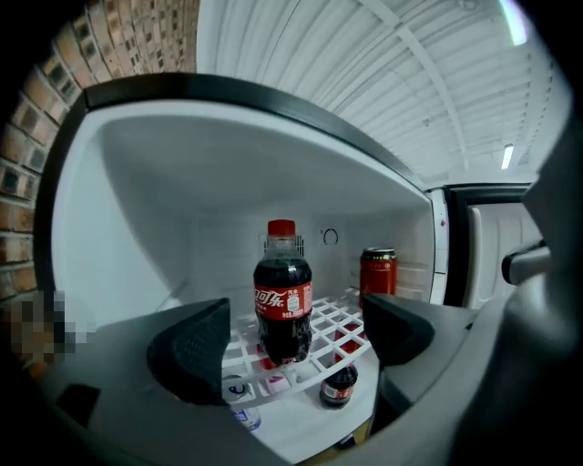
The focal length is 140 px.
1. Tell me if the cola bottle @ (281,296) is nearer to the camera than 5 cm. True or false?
False.
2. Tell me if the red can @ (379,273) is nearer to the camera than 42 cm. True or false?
True.
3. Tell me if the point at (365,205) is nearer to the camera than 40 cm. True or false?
True.
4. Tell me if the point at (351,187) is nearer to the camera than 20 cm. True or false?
True.
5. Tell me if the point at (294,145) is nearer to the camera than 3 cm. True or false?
False.
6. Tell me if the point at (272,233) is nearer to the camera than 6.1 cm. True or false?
False.
